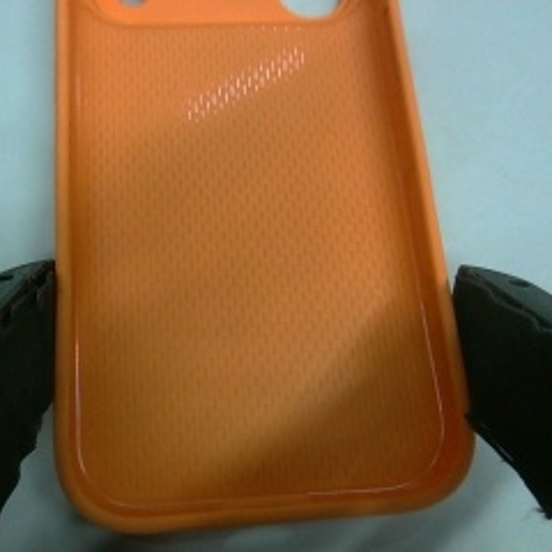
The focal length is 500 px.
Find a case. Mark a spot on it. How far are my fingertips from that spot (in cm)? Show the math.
Where the fingertips would meet: at (251, 285), depth ~ 11.2 cm
Case: at (249, 231), depth ~ 9.8 cm
Ahead = object depth - fingertip depth = 9.8 - 11.2 = -1.4 cm
Right of the fingertips ~ -0.2 cm
Down from the fingertips ~ -1.1 cm
Distance = sqrt(ahead**2 + right**2 + down**2) = sqrt((-1.4)**2 + (-0.2)**2 + (-1.1)**2) = 1.8 cm
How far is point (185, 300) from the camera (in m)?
0.10
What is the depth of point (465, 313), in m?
0.09
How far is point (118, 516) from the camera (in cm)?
8.3
